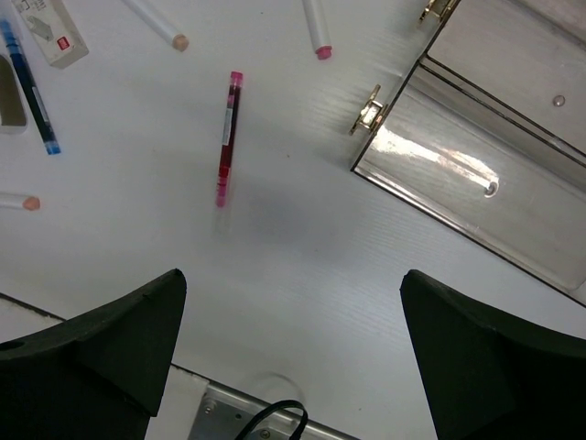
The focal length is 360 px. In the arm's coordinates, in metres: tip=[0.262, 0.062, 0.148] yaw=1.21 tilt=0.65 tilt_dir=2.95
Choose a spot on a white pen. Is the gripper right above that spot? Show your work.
White pen: pixel (316, 27)
Spot straight below the gripper: (319, 207)
Error right in the image ≈ -0.002 m
Error up in the image ≈ 0.142 m
Image right, in the arm's axes = (cos(yaw), sin(yaw)) = (cos(1.21), sin(1.21)) = (0.353, 0.936)
Image up, in the arm's axes = (-sin(yaw), cos(yaw)) = (-0.936, 0.353)
Move = error right × image right + error up × image up = -0.002 × (0.353, 0.936) + 0.142 × (-0.936, 0.353) = (-0.134, 0.048) m
Goal = tip + move = (0.262, 0.062) + (-0.134, 0.048) = (0.128, 0.110) m
Length of the move = √((-0.134)² + 0.048²) = 0.142 m
Lined up (within 0.02 m)? 0.142 ≥ 0.02, so no
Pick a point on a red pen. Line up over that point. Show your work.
Red pen: pixel (236, 77)
Spot straight below the gripper: (319, 207)
Error right in the image ≈ -0.066 m
Error up in the image ≈ 0.108 m
Image right, in the arm's axes = (cos(yaw), sin(yaw)) = (cos(1.21), sin(1.21)) = (0.353, 0.936)
Image up, in the arm's axes = (-sin(yaw), cos(yaw)) = (-0.936, 0.353)
Move = error right × image right + error up × image up = -0.066 × (0.353, 0.936) + 0.108 × (-0.936, 0.353) = (-0.124, -0.024) m
Goal = tip + move = (0.262, 0.062) + (-0.124, -0.024) = (0.138, 0.038) m
Length of the move = √((-0.124)² + (-0.024)²) = 0.126 m
Lined up to begin with (within 0.02 m)? 0.126 ≥ 0.02, so no
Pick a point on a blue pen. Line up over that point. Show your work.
Blue pen: pixel (23, 72)
Spot straight below the gripper: (319, 207)
Error right in the image ≈ -0.253 m
Error up in the image ≈ 0.116 m
Image right, in the arm's axes = (cos(yaw), sin(yaw)) = (cos(1.21), sin(1.21)) = (0.353, 0.936)
Image up, in the arm's axes = (-sin(yaw), cos(yaw)) = (-0.936, 0.353)
Move = error right × image right + error up × image up = -0.253 × (0.353, 0.936) + 0.116 × (-0.936, 0.353) = (-0.198, -0.196) m
Goal = tip + move = (0.262, 0.062) + (-0.198, -0.196) = (0.064, -0.134) m
Length of the move = √((-0.198)² + (-0.196)²) = 0.279 m
Lined up to begin with (within 0.02 m)? 0.279 ≥ 0.02, so no
